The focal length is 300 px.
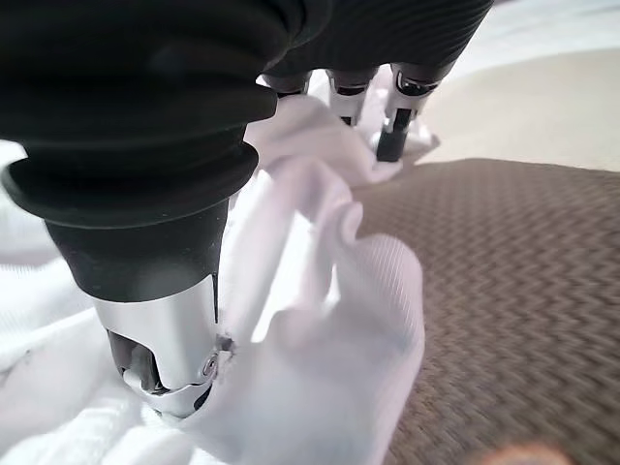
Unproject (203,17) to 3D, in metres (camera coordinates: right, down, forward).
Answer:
(-0.013, -0.032, 0.043)

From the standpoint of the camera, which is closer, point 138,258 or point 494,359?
point 138,258

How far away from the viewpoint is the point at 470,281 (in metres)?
0.108

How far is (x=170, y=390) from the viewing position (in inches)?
3.38

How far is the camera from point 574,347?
0.278ft

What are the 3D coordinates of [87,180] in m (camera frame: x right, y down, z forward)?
(-0.035, -0.011, 0.051)

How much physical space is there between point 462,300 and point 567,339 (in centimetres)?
2.8

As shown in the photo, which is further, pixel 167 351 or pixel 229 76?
pixel 167 351

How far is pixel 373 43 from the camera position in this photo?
0.274ft

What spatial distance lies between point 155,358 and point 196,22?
0.245ft

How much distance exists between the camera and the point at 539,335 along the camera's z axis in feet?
0.295

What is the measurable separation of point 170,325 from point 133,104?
0.166 ft

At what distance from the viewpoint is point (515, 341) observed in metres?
0.091

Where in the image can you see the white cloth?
(320, 387)

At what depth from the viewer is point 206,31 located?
4.4 centimetres

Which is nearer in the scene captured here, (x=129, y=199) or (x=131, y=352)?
(x=129, y=199)

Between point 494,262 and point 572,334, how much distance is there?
3.1cm

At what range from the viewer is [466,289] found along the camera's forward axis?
10.6 cm
